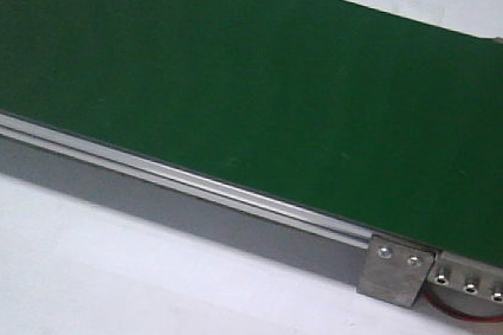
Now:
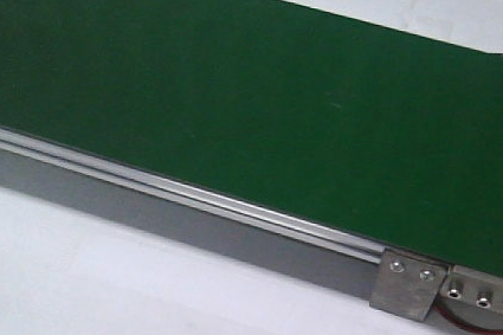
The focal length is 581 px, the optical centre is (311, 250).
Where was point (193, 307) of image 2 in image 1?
[179, 291]
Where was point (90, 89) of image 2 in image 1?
[74, 68]
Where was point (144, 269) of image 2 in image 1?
[130, 253]
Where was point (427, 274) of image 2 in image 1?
[415, 260]
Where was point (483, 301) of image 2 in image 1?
[470, 287]
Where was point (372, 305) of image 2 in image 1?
[359, 292]
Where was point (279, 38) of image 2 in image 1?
[268, 19]
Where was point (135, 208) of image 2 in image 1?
[120, 191]
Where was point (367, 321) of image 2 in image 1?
[354, 307]
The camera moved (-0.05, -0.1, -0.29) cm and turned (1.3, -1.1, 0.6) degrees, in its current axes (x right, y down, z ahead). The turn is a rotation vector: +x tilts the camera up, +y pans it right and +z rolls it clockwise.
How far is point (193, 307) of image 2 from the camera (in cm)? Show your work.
In image 1: (179, 291)
Lens distortion: small
Corrected for the turn = (179, 291) rotated by (-1.3, 1.1, -0.6) degrees = (191, 305)
Shift in x = 191 - 193 = -2 px, too small to triangulate
Depth ~ 34.8 cm
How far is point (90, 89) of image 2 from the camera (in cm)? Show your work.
In image 1: (74, 68)
Lens distortion: small
Corrected for the turn = (74, 68) rotated by (-1.3, 1.1, -0.6) degrees = (87, 86)
Shift in x = 87 - 90 = -3 px, too small to triangulate
Depth ~ 33.3 cm
